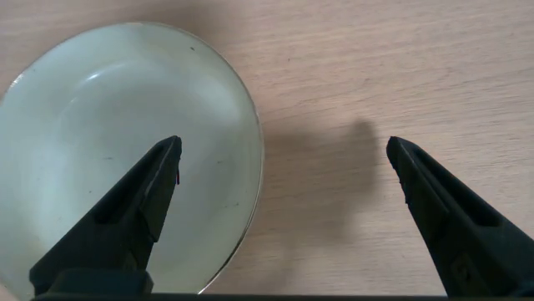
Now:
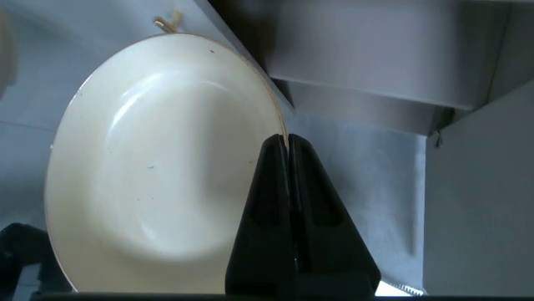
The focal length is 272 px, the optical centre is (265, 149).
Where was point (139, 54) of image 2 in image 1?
moved
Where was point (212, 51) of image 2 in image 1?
moved
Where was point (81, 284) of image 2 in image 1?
out of view
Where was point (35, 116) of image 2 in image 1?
out of view
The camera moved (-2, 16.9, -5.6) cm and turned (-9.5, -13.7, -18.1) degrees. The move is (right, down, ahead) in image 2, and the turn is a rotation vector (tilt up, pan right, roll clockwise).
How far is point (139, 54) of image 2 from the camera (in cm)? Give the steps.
In image 1: it moved, so can't triangulate
Depth ≈ 16.1 cm
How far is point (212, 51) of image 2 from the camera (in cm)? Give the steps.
In image 1: it moved, so can't triangulate
Depth ≈ 14.8 cm
